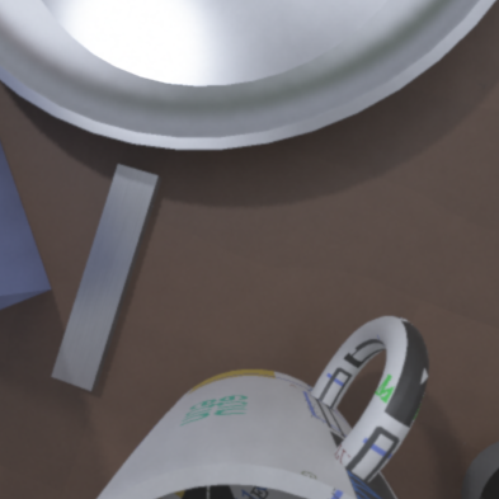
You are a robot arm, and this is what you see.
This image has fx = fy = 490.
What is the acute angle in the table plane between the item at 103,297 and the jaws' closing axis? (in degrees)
73 deg
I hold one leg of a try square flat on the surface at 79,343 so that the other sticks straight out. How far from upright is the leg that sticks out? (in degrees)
0 deg
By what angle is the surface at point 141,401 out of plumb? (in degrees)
90 deg
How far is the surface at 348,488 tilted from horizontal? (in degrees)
90 deg
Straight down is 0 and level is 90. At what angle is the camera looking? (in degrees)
3 deg
